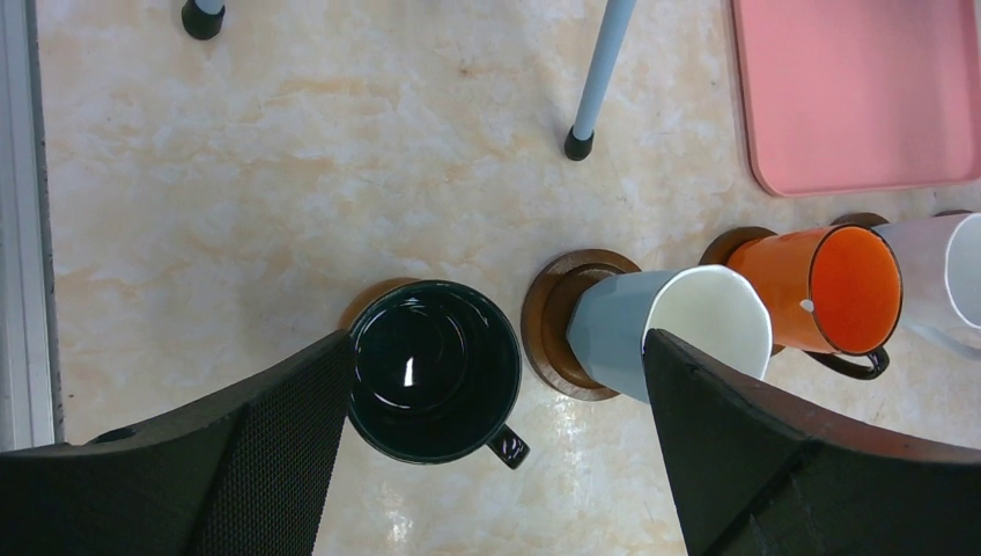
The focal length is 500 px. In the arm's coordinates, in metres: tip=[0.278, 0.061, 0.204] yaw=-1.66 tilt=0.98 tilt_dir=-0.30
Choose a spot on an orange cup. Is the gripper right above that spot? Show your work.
Orange cup: pixel (798, 271)
Spot straight below the gripper: (417, 330)
Gap right in the image ≈ 0.238 m
Gap up in the image ≈ 0.037 m
Image right, in the arm's axes = (cos(yaw), sin(yaw)) = (cos(-1.66), sin(-1.66)) = (-0.089, -0.996)
Image up, in the arm's axes = (-sin(yaw), cos(yaw)) = (0.996, -0.089)
Move = gap right · image right + gap up · image up = 0.238 · (-0.089, -0.996) + 0.037 · (0.996, -0.089) = (0.016, -0.240) m
New position = tip + move = (0.278, 0.061) + (0.016, -0.240) = (0.294, -0.179) m
Length of the move = √(0.016² + (-0.240)²) = 0.241 m
Lined up (within 0.02 m)? 0.241 ≥ 0.02, so no
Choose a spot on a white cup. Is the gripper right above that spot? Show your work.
White cup: pixel (700, 301)
Spot straight below the gripper: (417, 330)
Gap right in the image ≈ 0.146 m
Gap up in the image ≈ 0.016 m
Image right, in the arm's axes = (cos(yaw), sin(yaw)) = (cos(-1.66), sin(-1.66)) = (-0.089, -0.996)
Image up, in the arm's axes = (-sin(yaw), cos(yaw)) = (0.996, -0.089)
Move = gap right · image right + gap up · image up = 0.146 · (-0.089, -0.996) + 0.016 · (0.996, -0.089) = (0.003, -0.147) m
New position = tip + move = (0.278, 0.061) + (0.003, -0.147) = (0.281, -0.086) m
Length of the move = √(0.003² + (-0.147)²) = 0.147 m
Lined up (within 0.02 m)? 0.147 ≥ 0.02, so no
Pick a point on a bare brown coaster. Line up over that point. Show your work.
Bare brown coaster: pixel (587, 265)
Spot straight below the gripper: (417, 330)
Gap right in the image ≈ 0.120 m
Gap up in the image ≈ 0.045 m
Image right, in the arm's axes = (cos(yaw), sin(yaw)) = (cos(-1.66), sin(-1.66)) = (-0.089, -0.996)
Image up, in the arm's axes = (-sin(yaw), cos(yaw)) = (0.996, -0.089)
Move = gap right · image right + gap up · image up = 0.120 · (-0.089, -0.996) + 0.045 · (0.996, -0.089) = (0.034, -0.124) m
New position = tip + move = (0.278, 0.061) + (0.034, -0.124) = (0.312, -0.063) m
Length of the move = √(0.034² + (-0.124)²) = 0.129 m
Lined up already (within 0.02 m)? 0.129 ≥ 0.02, so no
